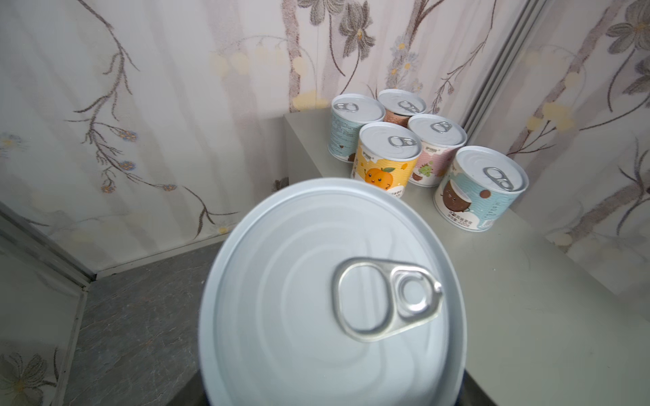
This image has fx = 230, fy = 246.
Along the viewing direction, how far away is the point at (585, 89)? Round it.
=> 56 cm
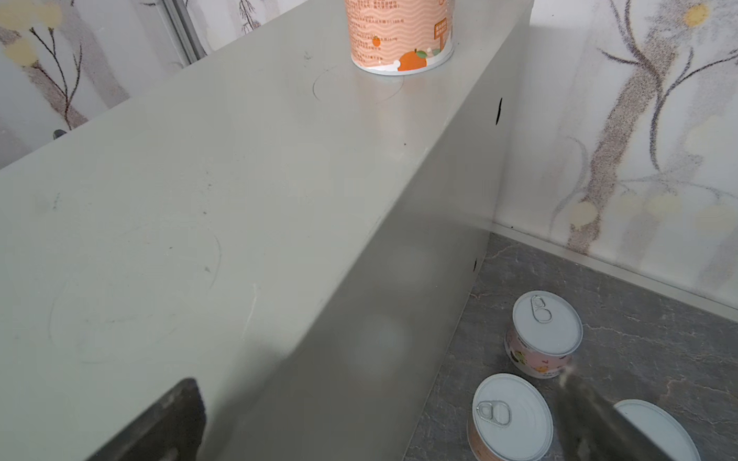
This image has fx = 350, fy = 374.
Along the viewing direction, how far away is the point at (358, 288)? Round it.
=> 15 cm
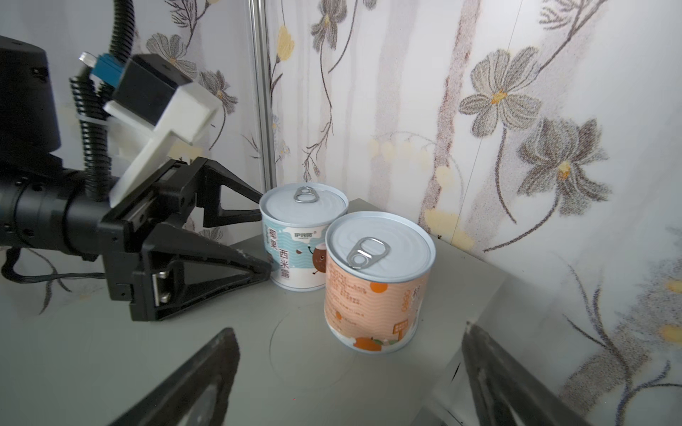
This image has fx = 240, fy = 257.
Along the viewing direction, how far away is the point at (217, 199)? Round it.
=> 24 cm
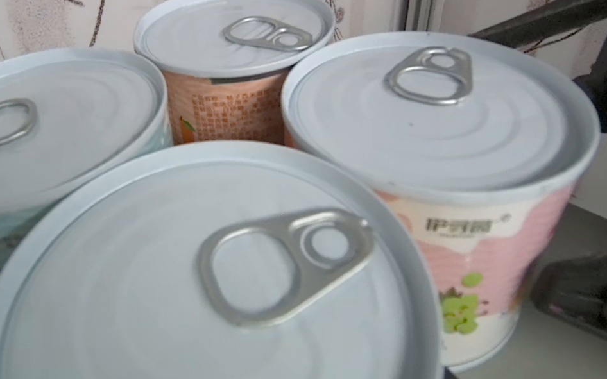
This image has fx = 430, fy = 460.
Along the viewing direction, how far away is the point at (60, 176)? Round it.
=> 9 cm
